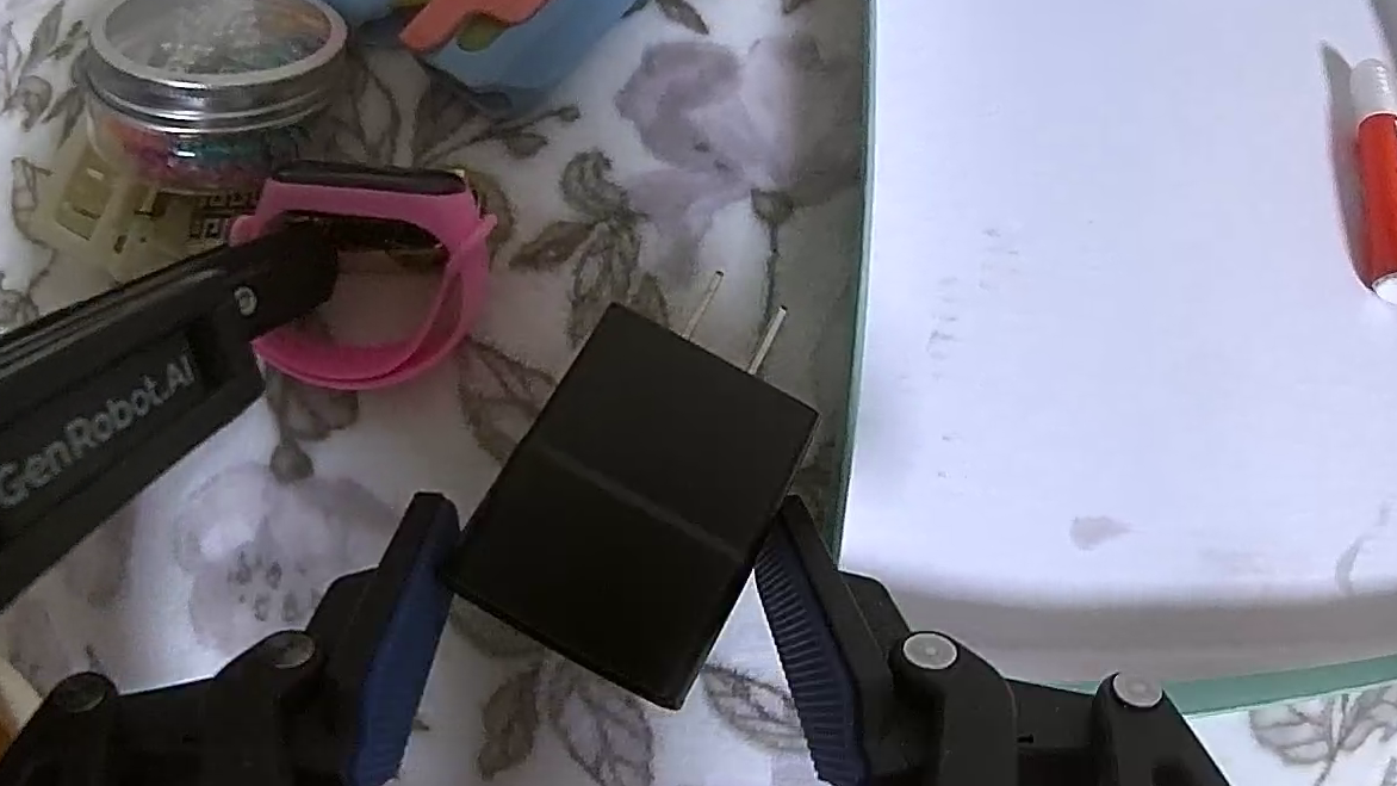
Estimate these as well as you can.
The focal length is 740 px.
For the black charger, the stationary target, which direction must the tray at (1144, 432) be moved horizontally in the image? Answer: Left.
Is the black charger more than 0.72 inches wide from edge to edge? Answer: Yep.
